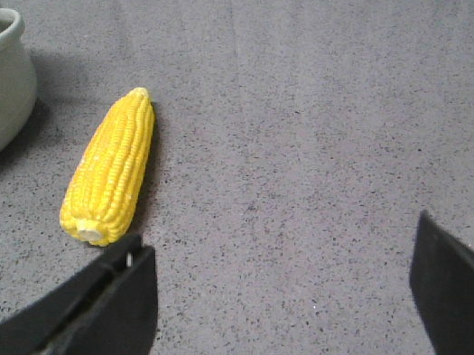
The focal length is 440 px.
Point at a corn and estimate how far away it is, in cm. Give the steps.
Location: (97, 210)
Edge pixels: (83, 154), (142, 174)
Apparent size = sqrt((142 - 83)^2 + (174 - 154)^2) = 62 px
Real size: about 4.8 cm
Depth = focal length * real size / apparent size = 440 * 4.8 / 62 = 34.1 cm
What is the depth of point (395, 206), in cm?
36.7
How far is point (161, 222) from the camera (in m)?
0.360
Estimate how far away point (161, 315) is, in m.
0.302
